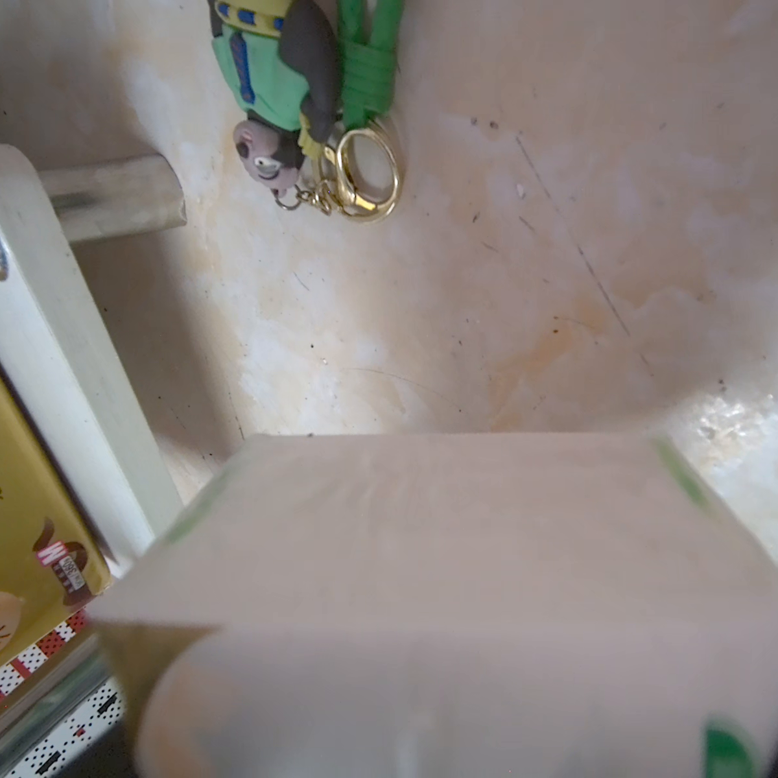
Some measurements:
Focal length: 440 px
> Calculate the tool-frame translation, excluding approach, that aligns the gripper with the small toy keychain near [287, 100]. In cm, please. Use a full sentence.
The in-plane displacement from the gripper axis to the small toy keychain near [287, 100] amounts to 4.5cm left and 9.9cm up.
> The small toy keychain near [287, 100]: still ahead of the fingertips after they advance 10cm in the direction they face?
No
